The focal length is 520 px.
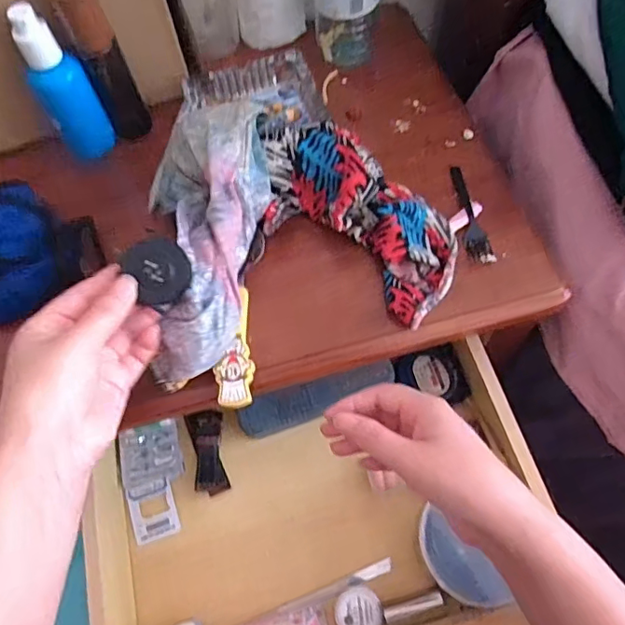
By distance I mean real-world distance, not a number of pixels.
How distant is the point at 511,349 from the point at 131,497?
0.44 m

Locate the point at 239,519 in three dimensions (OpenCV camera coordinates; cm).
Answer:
(-7.0, 19.7, 49.8)

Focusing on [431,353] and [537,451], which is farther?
[537,451]

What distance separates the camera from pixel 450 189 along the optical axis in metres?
0.47

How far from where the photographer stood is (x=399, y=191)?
0.44 metres

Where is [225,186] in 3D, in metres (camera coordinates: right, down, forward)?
(-0.065, -0.095, 0.393)

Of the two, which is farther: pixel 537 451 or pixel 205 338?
pixel 537 451

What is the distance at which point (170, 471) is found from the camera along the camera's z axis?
511 millimetres

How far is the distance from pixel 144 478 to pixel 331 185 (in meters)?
0.33

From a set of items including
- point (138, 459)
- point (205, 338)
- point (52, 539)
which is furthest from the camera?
point (138, 459)

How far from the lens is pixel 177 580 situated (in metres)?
0.48

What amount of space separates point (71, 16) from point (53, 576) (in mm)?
402

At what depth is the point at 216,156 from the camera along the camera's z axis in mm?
393

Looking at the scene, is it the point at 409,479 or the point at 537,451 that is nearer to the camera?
the point at 409,479

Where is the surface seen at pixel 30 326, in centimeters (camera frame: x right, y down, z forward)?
(-17.2, 0.9, 32.0)

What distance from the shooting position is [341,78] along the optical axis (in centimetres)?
53.9

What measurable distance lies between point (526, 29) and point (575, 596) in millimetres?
503

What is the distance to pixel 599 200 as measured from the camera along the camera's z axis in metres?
0.46

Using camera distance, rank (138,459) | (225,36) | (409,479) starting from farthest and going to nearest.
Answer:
(225,36)
(138,459)
(409,479)

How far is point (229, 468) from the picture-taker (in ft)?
1.67

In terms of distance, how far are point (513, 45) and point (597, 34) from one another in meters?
0.11

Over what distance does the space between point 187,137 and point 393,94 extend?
0.748 feet

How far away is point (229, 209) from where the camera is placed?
392mm
